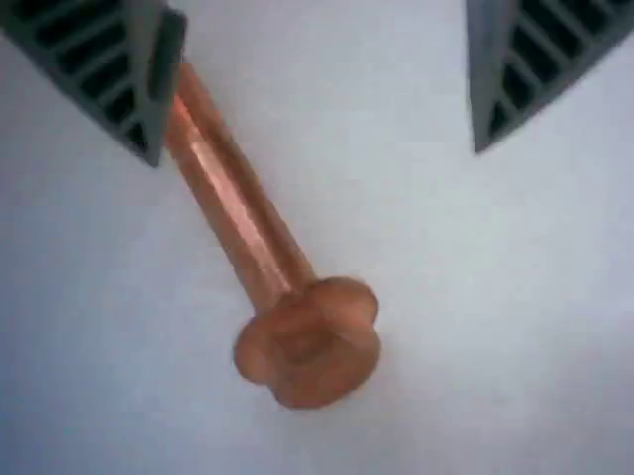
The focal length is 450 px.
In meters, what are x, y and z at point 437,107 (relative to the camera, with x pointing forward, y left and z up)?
(0.129, -0.037, 0.036)

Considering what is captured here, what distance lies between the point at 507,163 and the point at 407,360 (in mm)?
79

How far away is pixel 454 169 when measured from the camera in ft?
0.450

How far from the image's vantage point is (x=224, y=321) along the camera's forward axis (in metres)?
0.160

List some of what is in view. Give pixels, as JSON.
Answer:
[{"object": "bolt", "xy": [249, 228]}]

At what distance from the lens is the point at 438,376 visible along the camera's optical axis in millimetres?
170

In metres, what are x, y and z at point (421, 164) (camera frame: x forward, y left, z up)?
(0.136, -0.035, 0.020)

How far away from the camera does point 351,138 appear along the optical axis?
13.3 centimetres

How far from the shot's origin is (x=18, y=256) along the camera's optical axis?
149 mm

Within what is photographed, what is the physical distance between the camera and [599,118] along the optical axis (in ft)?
0.434

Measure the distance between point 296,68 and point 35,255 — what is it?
0.104 metres

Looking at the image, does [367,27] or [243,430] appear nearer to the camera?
[367,27]

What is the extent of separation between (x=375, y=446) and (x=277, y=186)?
11.8cm

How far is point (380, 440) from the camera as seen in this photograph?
184mm

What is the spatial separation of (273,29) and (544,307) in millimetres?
128

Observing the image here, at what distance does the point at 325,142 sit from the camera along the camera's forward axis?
13.4cm

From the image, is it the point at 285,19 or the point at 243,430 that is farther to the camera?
the point at 243,430

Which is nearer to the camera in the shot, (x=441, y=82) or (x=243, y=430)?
(x=441, y=82)
